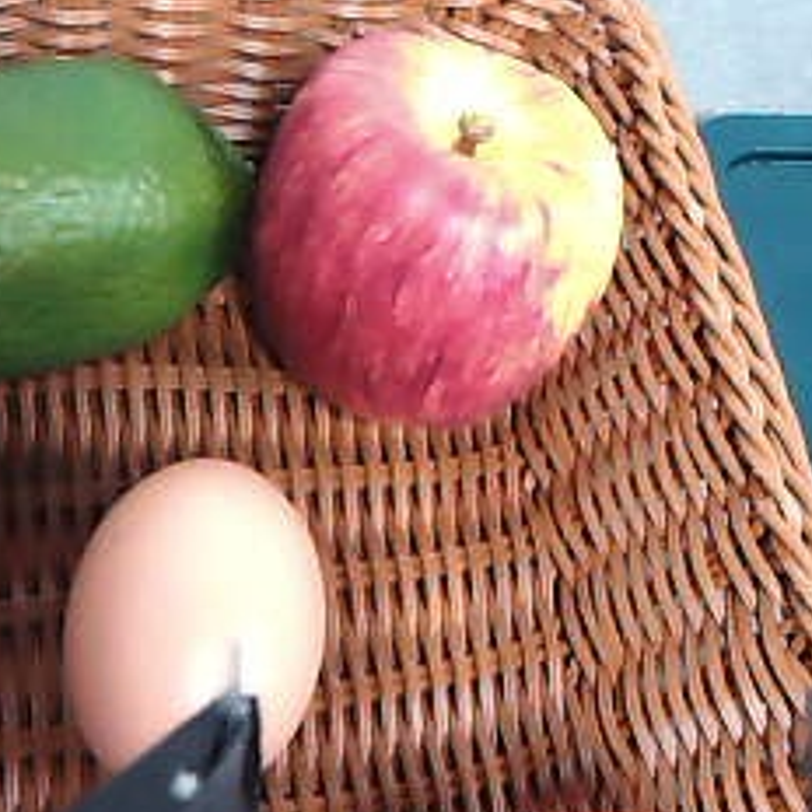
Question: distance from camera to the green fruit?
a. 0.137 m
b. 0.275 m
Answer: b.

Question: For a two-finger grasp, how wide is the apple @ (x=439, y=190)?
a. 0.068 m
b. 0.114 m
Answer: a.

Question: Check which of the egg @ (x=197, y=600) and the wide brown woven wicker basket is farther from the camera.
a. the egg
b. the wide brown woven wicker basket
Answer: b.

